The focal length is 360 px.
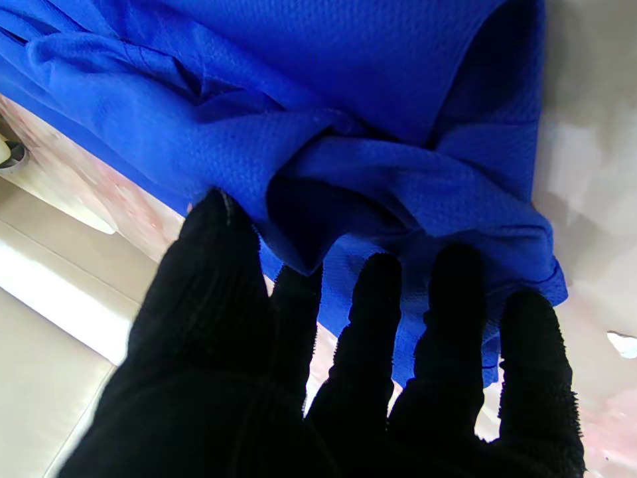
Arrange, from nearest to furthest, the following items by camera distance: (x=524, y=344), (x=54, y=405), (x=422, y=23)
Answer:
(x=422, y=23), (x=524, y=344), (x=54, y=405)

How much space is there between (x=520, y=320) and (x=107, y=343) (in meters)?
0.54

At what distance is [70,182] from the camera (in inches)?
20.50

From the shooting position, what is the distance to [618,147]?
8.8 centimetres

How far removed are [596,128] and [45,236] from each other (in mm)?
702

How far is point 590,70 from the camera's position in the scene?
0.08m

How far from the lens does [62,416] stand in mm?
455

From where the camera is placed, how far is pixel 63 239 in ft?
1.88

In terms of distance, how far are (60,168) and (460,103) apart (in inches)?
22.65

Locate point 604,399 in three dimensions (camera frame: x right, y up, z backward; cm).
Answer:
(12.1, -6.8, -15.1)

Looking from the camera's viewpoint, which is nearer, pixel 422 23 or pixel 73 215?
pixel 422 23

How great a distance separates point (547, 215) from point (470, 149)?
3.8 centimetres

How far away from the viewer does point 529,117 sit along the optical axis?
0.289 ft

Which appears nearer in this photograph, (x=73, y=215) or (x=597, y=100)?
(x=597, y=100)

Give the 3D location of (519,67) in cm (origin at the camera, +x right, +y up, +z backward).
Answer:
(4.5, 3.9, -8.2)

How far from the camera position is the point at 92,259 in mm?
561

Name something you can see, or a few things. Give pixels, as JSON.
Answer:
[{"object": "shirt", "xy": [350, 99]}]

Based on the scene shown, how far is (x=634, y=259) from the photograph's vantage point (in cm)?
10.4
